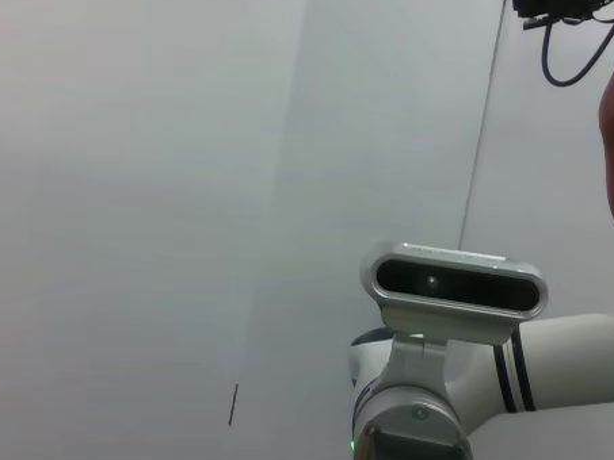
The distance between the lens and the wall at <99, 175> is 876 mm.
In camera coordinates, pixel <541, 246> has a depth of 977 mm.
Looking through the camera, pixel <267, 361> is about 897 mm away.
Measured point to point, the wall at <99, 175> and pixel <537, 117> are 509 mm apart.
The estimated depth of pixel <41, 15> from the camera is 873 mm.
